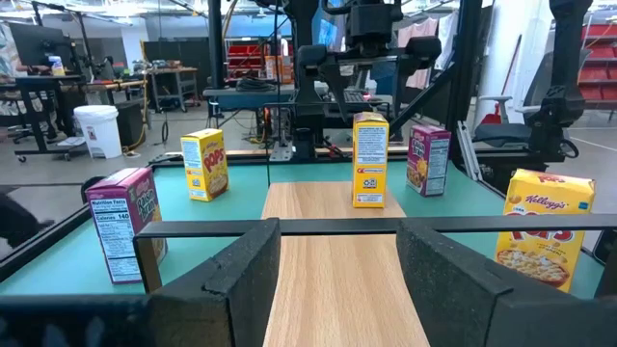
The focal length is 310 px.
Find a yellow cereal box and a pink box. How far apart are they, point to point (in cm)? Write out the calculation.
Yellow cereal box: pixel (202, 143), depth ≈ 55.9 cm
Pink box: pixel (122, 199), depth ≈ 33.3 cm
Difference in the image plane ≈ 8.5 cm
Depth difference = 55.9 - 33.3 = 22.6 cm
Straight-line distance = √(difference in the image plane² + depth difference²) = √(8.5² + 22.6²) = 24.1 cm
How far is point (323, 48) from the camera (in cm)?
41.3
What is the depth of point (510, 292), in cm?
5.8
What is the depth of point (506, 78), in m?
3.03
